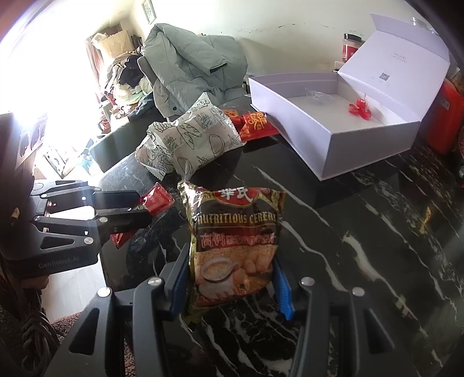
the brown cereal packet located at (234, 225) est. width (millimeters): 49
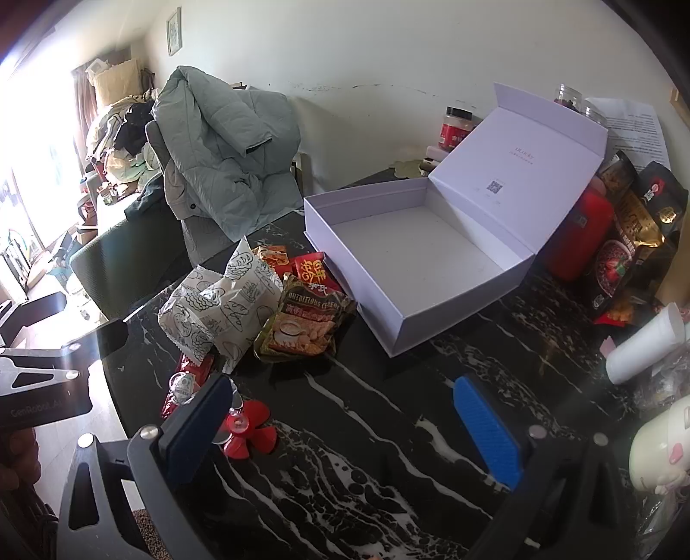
the dark snack bag located at (305, 322) est. width (millimeters): 56
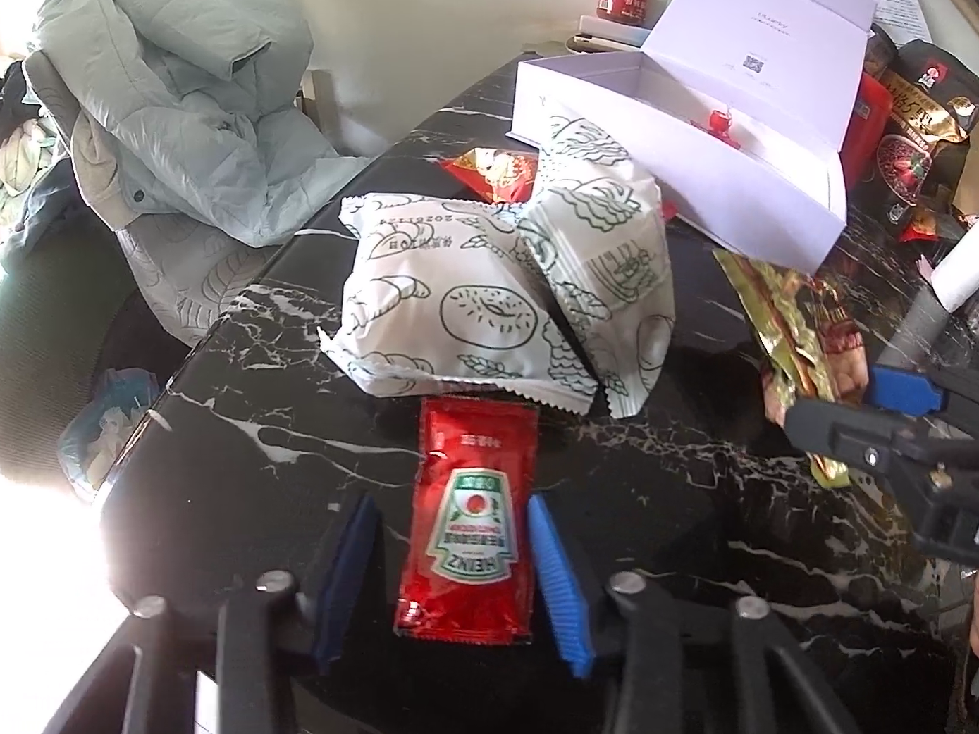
the red Heinz ketchup packet est. width (millimeters): 32
